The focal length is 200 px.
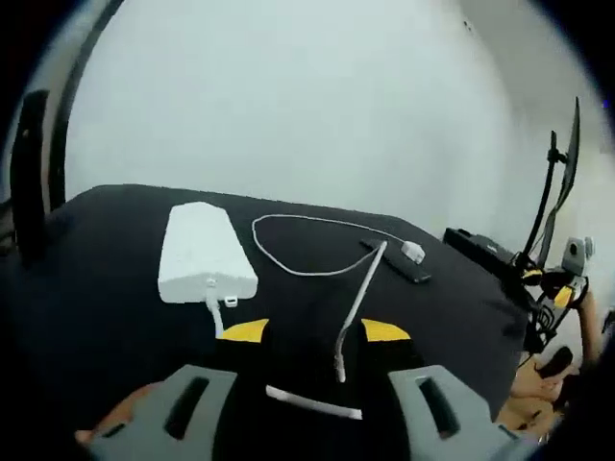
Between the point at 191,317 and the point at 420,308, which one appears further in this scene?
the point at 420,308

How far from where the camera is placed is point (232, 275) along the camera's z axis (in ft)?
0.592

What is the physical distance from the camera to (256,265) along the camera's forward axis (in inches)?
10.31

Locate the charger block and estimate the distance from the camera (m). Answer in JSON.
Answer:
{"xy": [414, 253], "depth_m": 0.406}

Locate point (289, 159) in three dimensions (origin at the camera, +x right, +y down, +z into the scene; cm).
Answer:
(-6.3, -20.9, 57.4)

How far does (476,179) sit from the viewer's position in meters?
1.045

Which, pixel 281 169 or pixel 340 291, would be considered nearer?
pixel 340 291

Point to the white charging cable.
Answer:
[359, 292]

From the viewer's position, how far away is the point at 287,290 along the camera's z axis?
0.231 metres

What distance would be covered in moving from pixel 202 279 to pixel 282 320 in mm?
85

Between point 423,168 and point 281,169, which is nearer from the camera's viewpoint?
point 281,169

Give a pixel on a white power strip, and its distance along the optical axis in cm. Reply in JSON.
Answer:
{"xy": [202, 253], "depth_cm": 19.3}

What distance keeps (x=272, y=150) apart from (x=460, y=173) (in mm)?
1087

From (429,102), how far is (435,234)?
762 mm

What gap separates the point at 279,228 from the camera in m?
0.406

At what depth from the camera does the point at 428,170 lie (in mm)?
818

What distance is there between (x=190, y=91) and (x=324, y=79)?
1.275 ft

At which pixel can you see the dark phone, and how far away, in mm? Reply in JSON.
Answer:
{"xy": [400, 266], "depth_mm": 369}

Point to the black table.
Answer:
(106, 288)

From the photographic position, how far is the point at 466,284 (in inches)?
13.93

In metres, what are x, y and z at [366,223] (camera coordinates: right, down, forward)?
(0.170, -0.023, 0.607)

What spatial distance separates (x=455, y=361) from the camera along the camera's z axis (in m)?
0.152
